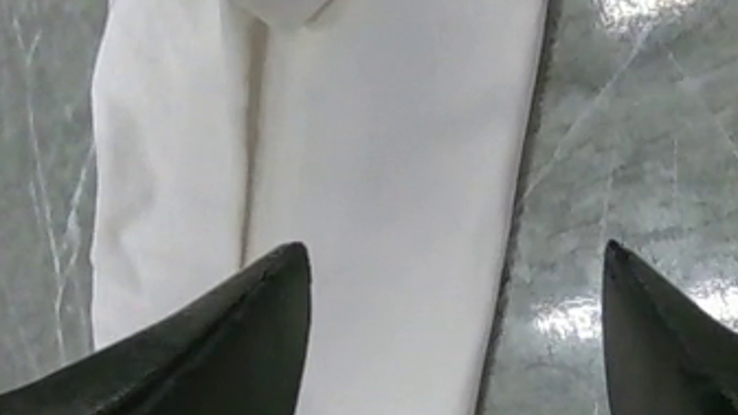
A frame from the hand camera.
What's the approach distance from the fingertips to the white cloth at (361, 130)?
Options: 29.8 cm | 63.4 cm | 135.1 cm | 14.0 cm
14.0 cm
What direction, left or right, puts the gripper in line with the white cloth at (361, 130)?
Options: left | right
left
